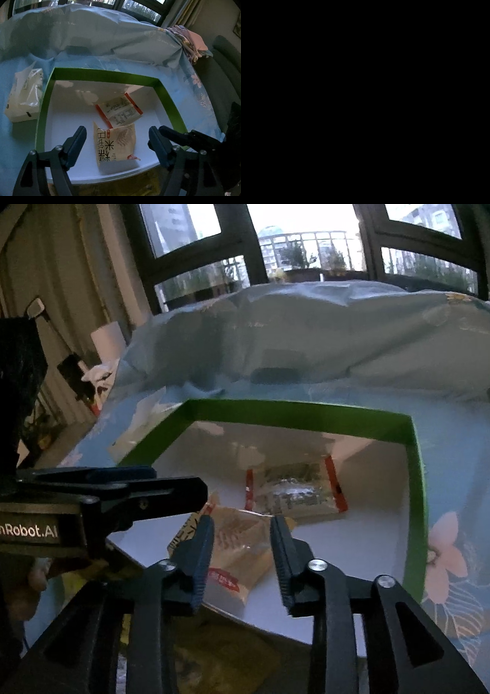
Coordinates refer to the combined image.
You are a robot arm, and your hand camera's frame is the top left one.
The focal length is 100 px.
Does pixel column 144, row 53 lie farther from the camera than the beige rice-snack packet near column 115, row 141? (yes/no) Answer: yes
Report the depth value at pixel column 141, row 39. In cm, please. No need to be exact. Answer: Relative to the camera, pixel column 141, row 39 sits at a depth of 44 cm.
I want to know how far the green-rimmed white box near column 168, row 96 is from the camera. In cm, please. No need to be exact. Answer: The camera is separated from the green-rimmed white box near column 168, row 96 by 23 cm.
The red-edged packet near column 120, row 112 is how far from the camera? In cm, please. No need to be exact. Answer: Relative to the camera, the red-edged packet near column 120, row 112 sits at a depth of 22 cm.
